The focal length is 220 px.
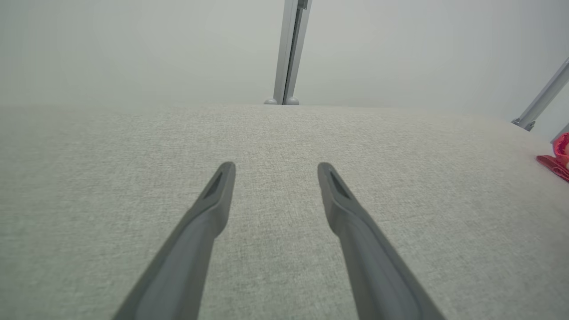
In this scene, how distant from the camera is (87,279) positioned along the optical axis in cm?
11.1

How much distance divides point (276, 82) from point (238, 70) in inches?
4.04

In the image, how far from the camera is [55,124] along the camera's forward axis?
22.1 cm

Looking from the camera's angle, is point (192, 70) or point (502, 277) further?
point (192, 70)

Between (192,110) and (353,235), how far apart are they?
277mm

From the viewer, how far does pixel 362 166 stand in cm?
21.8

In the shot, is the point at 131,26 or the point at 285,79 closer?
the point at 131,26

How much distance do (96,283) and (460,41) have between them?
3.023ft

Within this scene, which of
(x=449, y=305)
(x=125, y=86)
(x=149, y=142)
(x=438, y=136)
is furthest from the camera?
(x=125, y=86)

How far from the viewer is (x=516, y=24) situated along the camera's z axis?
63.7 cm

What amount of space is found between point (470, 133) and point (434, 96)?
0.494m

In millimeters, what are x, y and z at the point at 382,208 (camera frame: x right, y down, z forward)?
(79, 44, 176)

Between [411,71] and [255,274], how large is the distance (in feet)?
2.475

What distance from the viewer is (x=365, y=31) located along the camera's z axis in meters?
0.570

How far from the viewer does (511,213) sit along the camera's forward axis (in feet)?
0.631

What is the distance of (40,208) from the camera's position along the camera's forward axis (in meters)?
0.139

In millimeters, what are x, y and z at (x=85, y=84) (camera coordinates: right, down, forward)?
(-464, -163, 490)

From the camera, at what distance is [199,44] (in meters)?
0.493

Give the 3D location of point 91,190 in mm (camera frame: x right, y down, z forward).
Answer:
(-142, 27, 156)

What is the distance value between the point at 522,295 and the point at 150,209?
0.256 metres

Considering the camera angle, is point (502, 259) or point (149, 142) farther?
point (149, 142)

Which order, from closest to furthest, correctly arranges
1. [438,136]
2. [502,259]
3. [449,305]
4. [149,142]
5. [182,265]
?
[182,265] → [449,305] → [502,259] → [149,142] → [438,136]

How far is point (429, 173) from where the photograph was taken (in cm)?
22.3
